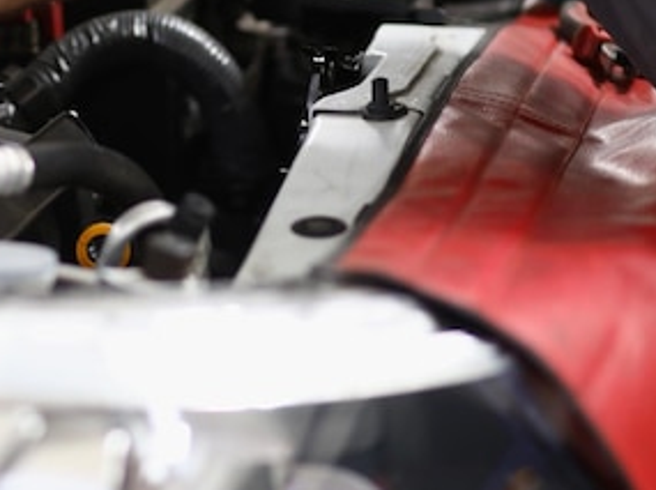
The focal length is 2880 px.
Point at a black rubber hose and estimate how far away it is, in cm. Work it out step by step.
Pixel: (155, 51)
Endpoints: (49, 47), (263, 127)
Size in the image = √((263 - 49)² + (127 - 47)²) = 228 px
Actual size ≈ 17.3 cm
Depth = focal length × actual size / size in the image = 2880 × 17.3 / 228 = 218.5 cm
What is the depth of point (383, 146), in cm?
193.2
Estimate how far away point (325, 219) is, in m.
1.805
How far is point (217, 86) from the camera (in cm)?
219.0
